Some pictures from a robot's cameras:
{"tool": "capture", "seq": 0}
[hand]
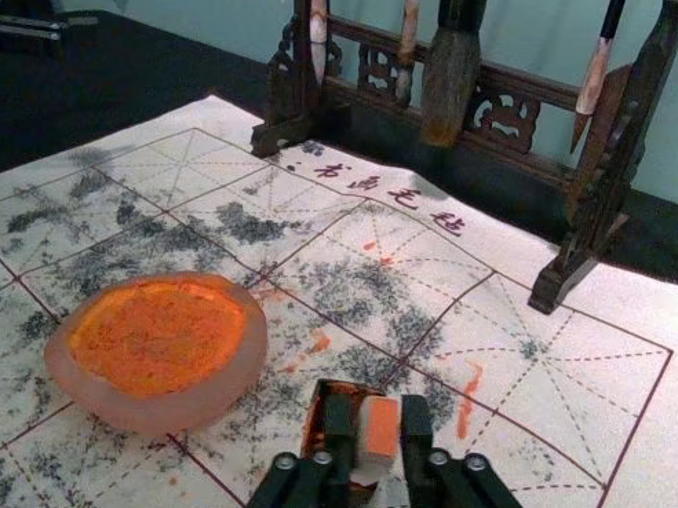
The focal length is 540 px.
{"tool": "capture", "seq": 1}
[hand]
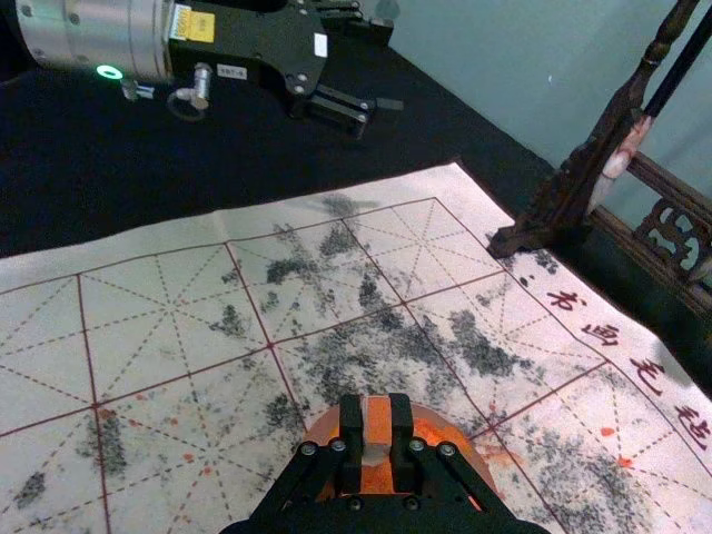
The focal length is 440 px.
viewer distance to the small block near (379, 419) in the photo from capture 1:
145 mm
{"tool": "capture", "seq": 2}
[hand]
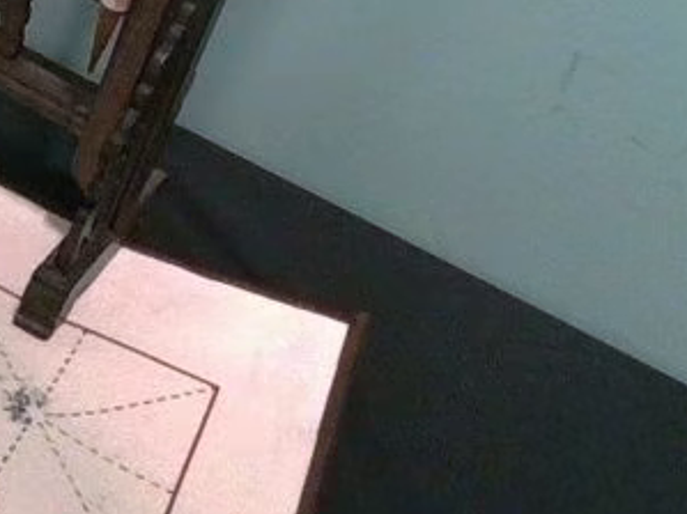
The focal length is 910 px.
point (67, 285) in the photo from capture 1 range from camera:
280 mm
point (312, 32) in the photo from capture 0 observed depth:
385 mm
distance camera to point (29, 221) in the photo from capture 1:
315 mm
